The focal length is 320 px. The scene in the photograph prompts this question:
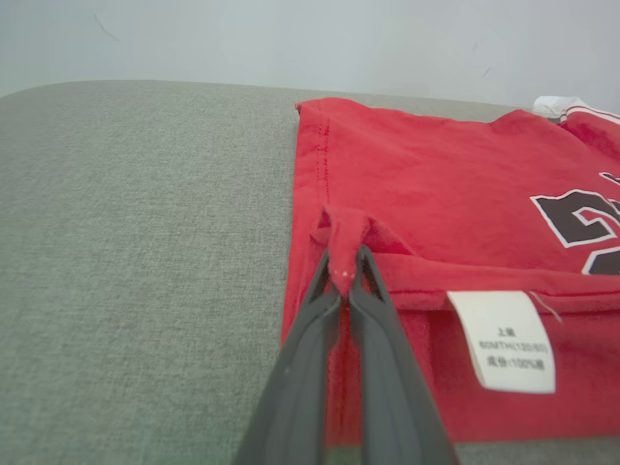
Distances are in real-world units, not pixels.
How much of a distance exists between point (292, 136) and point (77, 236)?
0.141 metres

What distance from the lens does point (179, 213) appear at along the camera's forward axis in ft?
0.540

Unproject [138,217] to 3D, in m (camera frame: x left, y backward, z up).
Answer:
(0.085, -0.163, 0.007)

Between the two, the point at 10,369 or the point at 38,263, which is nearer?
the point at 10,369

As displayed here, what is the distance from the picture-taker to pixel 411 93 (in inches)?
19.36

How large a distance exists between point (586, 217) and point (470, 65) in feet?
1.301

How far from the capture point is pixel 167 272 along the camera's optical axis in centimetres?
13.9

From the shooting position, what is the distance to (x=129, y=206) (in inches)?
6.63

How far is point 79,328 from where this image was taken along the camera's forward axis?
0.121 meters

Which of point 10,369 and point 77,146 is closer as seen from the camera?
point 10,369

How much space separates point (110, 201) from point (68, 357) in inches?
3.36

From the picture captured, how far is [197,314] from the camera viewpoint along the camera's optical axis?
0.125 metres

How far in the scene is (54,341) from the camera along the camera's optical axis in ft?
0.386

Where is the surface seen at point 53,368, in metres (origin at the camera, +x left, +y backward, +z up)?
(0.090, -0.111, -0.048)

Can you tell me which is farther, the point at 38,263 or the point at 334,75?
the point at 334,75

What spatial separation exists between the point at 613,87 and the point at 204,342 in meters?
0.709

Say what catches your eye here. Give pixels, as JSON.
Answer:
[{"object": "white label", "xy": [508, 339]}]

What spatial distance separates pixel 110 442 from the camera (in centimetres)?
9.6
